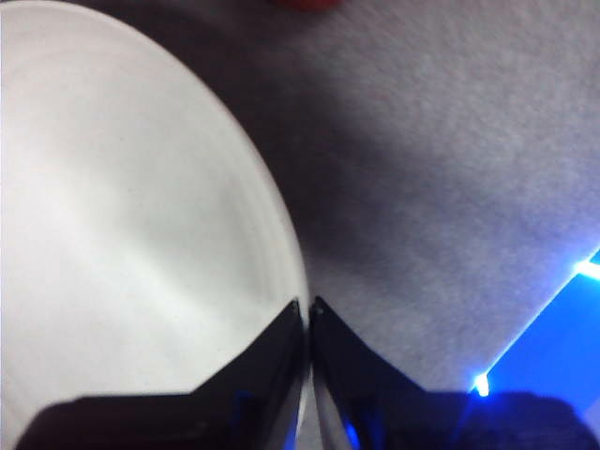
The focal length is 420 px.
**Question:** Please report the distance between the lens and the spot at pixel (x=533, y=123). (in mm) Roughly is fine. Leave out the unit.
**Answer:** 162

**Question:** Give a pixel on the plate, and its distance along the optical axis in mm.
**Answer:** (x=123, y=235), 166 millimeters

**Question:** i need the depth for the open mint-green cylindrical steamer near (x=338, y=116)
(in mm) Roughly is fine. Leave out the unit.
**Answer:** no open mint-green cylindrical steamer visible

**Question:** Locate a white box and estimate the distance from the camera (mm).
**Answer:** not found

